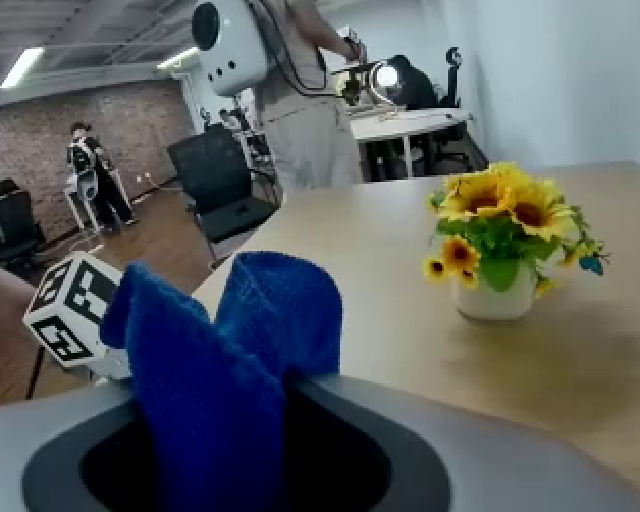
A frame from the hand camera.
Q1. How far into the scene is the surface at (174, 123), counting from the camera? Use feet. No need to be exact. Just the number.
A1. 16

Q2. For the surface at (406, 219) and the surface at (149, 229), whose distance to the camera is larger?
A2. surface at (149, 229)

Q3. What distance is the surface at (151, 178) from the camera at? Use feet. No need to be exact. Just the number.
A3. 17

Q4. The cloth located at (223, 398) vs the surface at (239, 176): is the first one farther from the camera?
A4. no

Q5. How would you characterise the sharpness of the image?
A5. The image is somewhat soft, with little fine detail visible in the background.

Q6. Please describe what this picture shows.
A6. The picture shows a bunched blue cloth at the gripper in front of a light wooden table bearing a pot of yellow flowers, with people, chairs and equipment in the room behind.

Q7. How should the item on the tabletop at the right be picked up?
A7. Grasp the pot gently, avoiding the petals.

